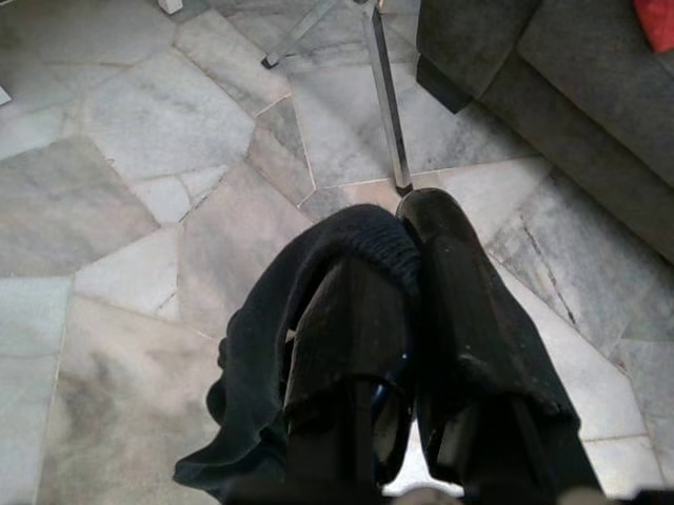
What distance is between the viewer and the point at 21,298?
26.43 inches

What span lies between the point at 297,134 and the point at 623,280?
0.697 meters

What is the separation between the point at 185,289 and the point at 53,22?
0.660m

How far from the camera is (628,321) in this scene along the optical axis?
0.789 m

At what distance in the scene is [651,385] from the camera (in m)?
0.751

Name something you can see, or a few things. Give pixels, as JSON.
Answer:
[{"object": "black garment", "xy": [257, 352]}]

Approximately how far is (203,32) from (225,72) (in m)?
0.121

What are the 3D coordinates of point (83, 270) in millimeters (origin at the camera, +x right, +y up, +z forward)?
(-424, -39, 699)

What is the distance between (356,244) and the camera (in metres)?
0.066

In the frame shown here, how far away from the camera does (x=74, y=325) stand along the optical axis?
2.181 feet

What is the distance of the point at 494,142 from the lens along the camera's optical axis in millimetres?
894

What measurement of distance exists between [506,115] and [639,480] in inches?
26.00

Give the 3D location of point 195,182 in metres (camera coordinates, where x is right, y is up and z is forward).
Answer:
(-0.265, 0.120, 0.780)

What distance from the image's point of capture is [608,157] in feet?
2.256

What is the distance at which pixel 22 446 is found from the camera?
1.954 ft

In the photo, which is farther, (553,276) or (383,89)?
(553,276)

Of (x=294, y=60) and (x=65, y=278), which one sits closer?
(x=65, y=278)
